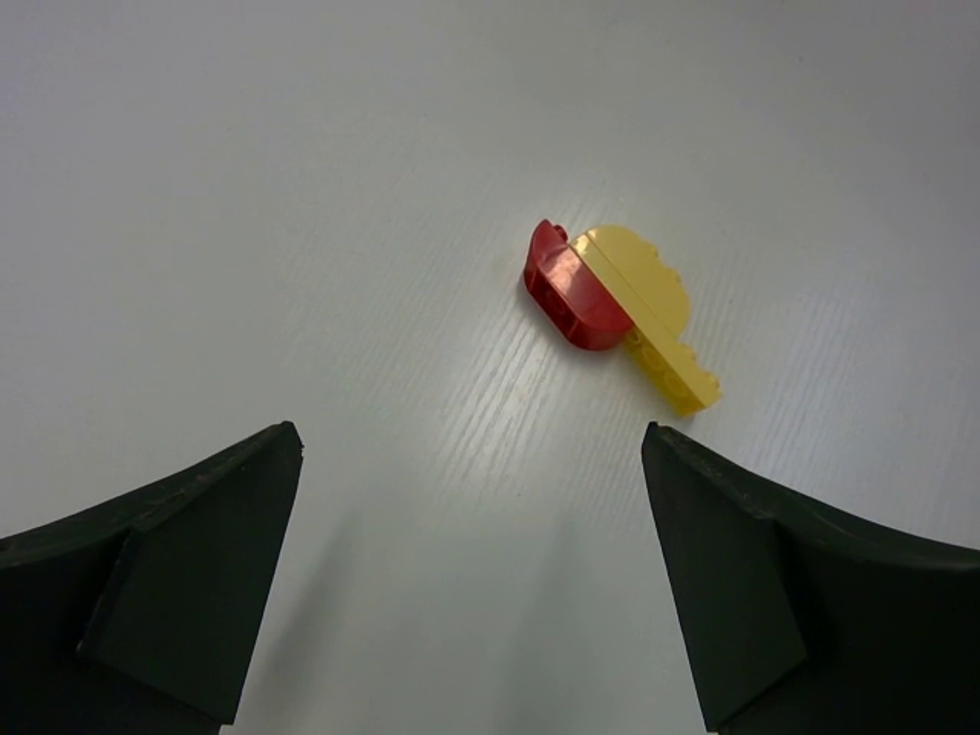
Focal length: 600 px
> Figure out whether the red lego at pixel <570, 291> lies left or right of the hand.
Right.
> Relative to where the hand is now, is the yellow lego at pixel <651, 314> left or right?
Right.
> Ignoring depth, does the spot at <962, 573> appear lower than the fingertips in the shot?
Yes.
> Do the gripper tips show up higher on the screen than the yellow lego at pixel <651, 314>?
No.
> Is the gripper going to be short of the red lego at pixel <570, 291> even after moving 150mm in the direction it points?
No.
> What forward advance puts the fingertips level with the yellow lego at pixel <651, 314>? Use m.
0.104m.
